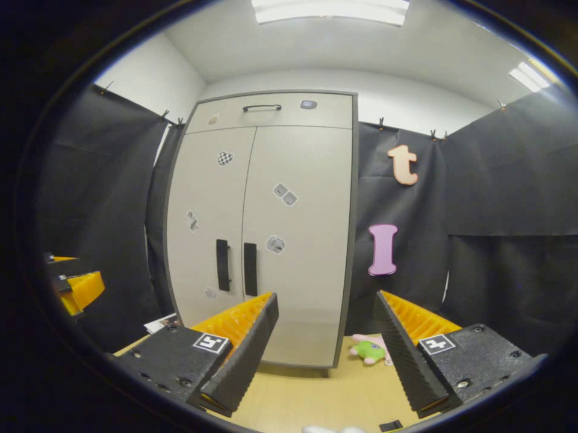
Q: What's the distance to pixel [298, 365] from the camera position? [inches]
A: 17.2 inches
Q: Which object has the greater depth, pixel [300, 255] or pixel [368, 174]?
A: pixel [368, 174]
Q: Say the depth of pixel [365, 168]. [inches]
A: 39.1 inches
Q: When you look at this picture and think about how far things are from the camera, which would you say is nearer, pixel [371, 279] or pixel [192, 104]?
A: pixel [371, 279]
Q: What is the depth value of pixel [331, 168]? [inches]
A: 17.2 inches
